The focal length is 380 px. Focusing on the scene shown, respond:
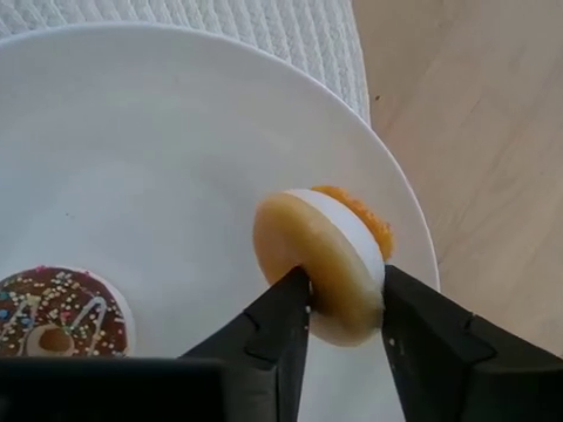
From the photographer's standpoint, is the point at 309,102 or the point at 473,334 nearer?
the point at 473,334

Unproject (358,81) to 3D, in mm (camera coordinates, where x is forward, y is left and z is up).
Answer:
(143, -29, 49)

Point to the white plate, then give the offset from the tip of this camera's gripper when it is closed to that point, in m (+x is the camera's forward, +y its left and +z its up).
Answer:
(94, 164), offset (0.011, 0.073, 0.035)

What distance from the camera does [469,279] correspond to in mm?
165

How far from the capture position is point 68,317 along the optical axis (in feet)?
0.323

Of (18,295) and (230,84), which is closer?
(18,295)

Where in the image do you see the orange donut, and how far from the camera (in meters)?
[330,264], 0.089 meters

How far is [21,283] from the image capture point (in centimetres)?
9.8

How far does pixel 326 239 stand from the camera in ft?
0.294

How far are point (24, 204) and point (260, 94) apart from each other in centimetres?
8.0

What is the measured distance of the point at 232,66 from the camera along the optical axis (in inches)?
4.66

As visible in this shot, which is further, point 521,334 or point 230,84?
point 521,334

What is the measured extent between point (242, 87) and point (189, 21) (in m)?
0.031

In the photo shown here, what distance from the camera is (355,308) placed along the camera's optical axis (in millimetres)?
89

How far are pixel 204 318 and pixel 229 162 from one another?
5.5 cm

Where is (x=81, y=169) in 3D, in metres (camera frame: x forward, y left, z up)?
(0.119, 0.062, 0.013)

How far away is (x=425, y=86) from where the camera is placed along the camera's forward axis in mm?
152

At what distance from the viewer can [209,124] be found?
12.4 centimetres

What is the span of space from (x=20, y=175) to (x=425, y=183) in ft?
0.469
